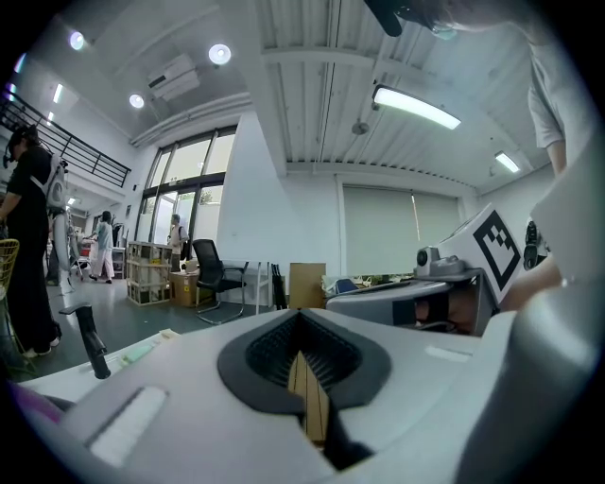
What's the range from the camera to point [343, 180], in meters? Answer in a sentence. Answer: It's roughly 2.65 metres from the lens.
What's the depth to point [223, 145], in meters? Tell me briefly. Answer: Somewhere near 3.18 metres.
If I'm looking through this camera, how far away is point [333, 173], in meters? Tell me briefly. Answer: Close to 2.55 metres.
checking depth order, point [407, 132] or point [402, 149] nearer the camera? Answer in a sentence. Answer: Point [407, 132] is closer to the camera.
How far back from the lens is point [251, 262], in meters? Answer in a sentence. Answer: It's about 2.33 metres away.
